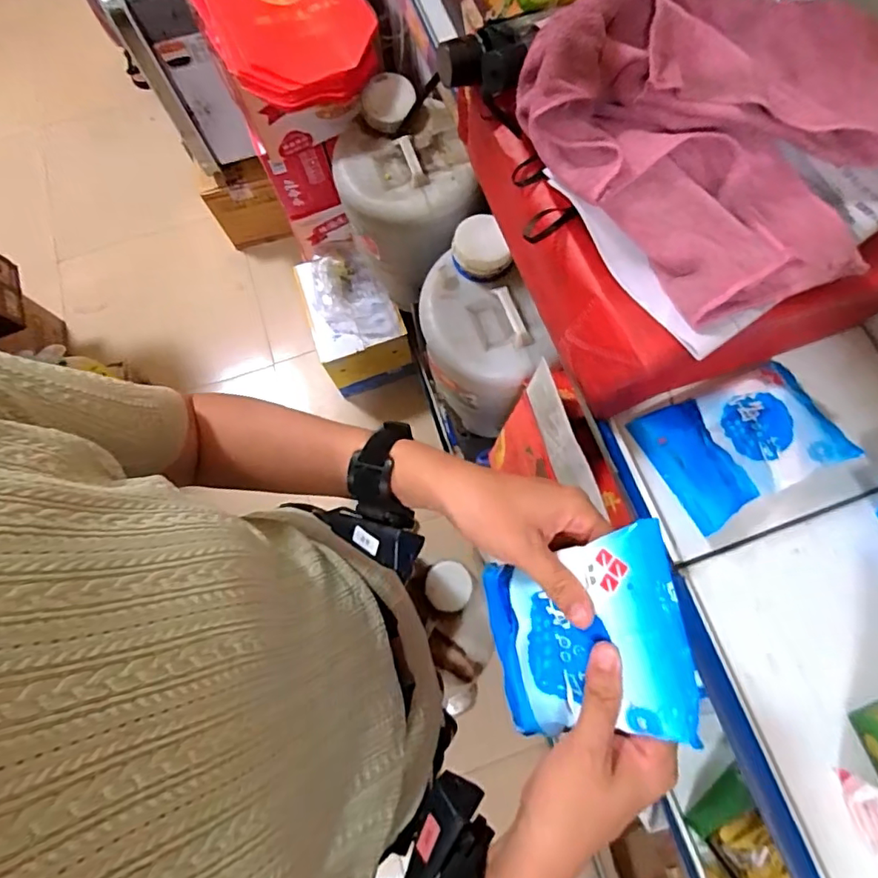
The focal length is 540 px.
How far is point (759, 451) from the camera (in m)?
0.50
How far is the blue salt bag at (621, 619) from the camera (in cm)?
34.5
